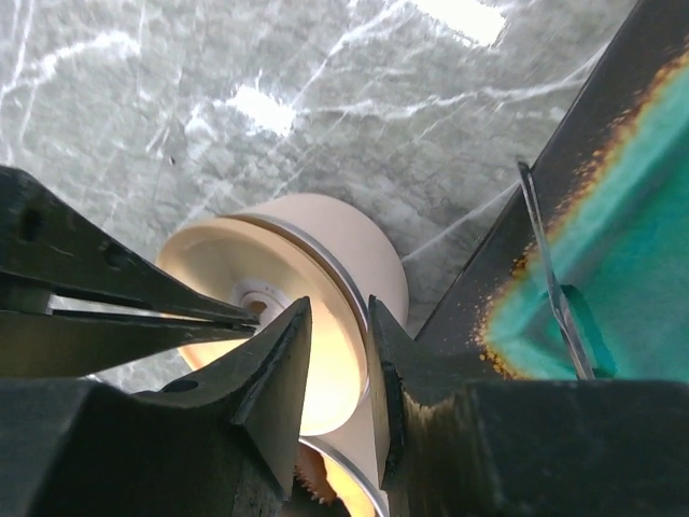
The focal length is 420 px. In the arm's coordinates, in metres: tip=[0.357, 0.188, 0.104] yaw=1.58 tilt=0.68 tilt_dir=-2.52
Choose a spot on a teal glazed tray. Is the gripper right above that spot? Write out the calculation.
Teal glazed tray: at (610, 172)
Going straight down, the gripper lands at: (415, 240)
Error right in the picture: about 0.083 m
Error up in the picture: about 0.042 m
Picture right, in the arm's axes = (cos(yaw), sin(yaw)) = (cos(1.58), sin(1.58)) = (-0.009, 1.000)
Picture up, in the arm's axes = (-sin(yaw), cos(yaw)) = (-1.000, -0.009)
Move = error right * picture right + error up * picture up = 0.083 * (-0.009, 1.000) + 0.042 * (-1.000, -0.009) = (-0.043, 0.083) m
Target = tip + move = (0.357, 0.188) + (-0.043, 0.083) = (0.314, 0.271) m
Length of the move = sqrt((-0.043)^2 + 0.083^2) = 0.093 m
Lined up (within 0.02 m)? 0.093 >= 0.02, so no
